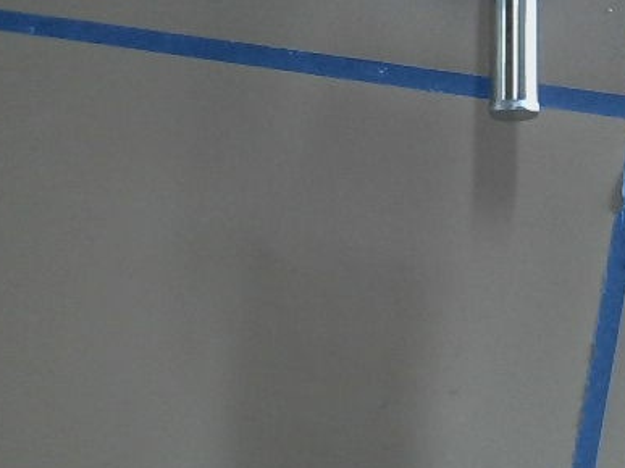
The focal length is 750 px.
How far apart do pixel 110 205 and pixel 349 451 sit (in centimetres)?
16.2

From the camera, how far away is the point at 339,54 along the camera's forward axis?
344 millimetres

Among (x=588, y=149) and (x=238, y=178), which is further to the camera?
(x=238, y=178)

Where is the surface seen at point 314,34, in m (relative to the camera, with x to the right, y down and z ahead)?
(0.001, -0.092, 0.346)

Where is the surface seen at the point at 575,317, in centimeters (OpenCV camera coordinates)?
(11.7, 3.7, 32.4)

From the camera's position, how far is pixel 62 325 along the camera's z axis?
37.4cm

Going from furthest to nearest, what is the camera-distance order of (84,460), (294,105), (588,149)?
(84,460)
(294,105)
(588,149)

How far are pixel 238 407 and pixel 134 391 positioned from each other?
0.167ft

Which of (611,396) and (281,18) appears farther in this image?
(281,18)

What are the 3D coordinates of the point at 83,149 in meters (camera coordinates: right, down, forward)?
(-0.109, -0.041, 0.370)

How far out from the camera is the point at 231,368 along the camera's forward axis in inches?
14.07

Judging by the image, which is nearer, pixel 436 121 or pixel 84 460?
pixel 436 121

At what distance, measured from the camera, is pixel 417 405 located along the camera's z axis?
34.0 cm

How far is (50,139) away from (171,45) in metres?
0.07

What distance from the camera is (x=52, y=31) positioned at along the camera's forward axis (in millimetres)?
372

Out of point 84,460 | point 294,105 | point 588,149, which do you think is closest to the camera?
point 588,149

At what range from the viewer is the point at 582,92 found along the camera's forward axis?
0.32m

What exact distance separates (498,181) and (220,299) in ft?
0.46

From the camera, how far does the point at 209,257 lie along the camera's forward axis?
0.36 meters

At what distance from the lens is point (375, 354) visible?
0.34 metres

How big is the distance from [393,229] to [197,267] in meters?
0.09

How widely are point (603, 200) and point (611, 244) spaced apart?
2.0 cm

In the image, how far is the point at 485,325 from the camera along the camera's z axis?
0.33 metres
